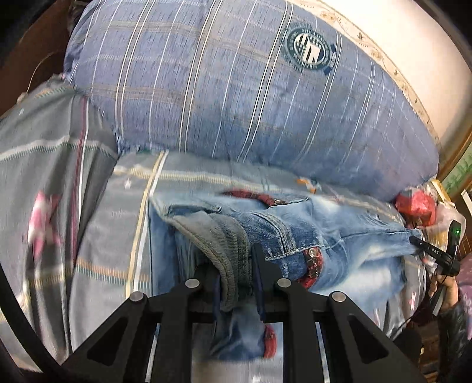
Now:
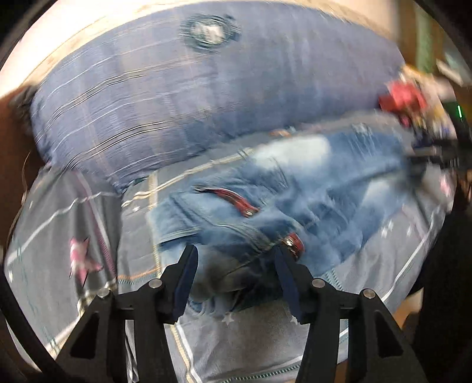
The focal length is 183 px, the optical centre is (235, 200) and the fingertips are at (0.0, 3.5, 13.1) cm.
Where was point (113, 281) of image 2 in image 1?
[71, 264]
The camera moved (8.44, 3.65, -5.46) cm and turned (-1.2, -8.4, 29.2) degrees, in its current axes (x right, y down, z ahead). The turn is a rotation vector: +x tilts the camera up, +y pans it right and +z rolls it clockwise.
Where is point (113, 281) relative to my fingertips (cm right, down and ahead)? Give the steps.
Same point in image 1: (71, 264)
Lens distortion: large, but it has little effect on this depth
Without the rotation = (71, 264) rotated by (1.2, 8.4, -29.2) degrees = (158, 312)
Shift in x = 158 - 113 = 45 px
Pixels from centre = 158 - 235 = -77 px
Depth = (focal length * move right - pixels from centre * move ahead) / shift = (183 * 8.44 - (-77) * (-5.46)) / 45 = (1544.52 - 420.42) / 45 = 1124.1 / 45 = 25.0 cm
Right of the camera ≈ -21.7 cm
Down from the camera ≈ 14.4 cm
Offset = (right, down, depth) - fingertips = (-21.7, 14.4, 25.0) - (0.0, 3.5, 13.1) = (-21.7, 10.9, 11.9) cm
Would closing now pinch that exact spot? no
